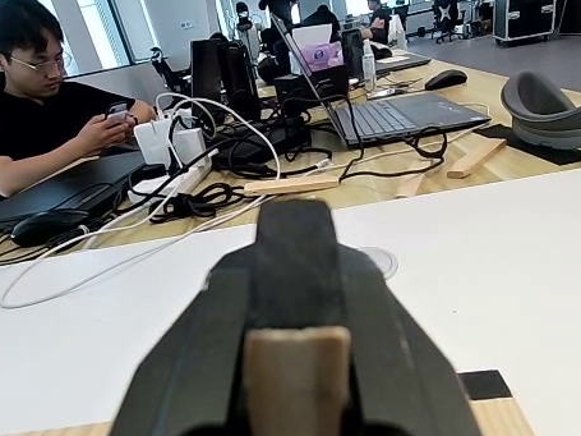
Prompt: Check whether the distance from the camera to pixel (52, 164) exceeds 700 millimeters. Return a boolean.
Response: true

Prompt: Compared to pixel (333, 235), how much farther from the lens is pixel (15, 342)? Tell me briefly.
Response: by 260 millimeters

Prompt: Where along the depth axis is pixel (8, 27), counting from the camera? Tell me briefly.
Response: 1078 millimeters from the camera.

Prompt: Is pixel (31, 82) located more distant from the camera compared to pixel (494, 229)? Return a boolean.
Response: true

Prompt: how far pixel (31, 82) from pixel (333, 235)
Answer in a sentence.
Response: My estimate is 1407 millimeters.

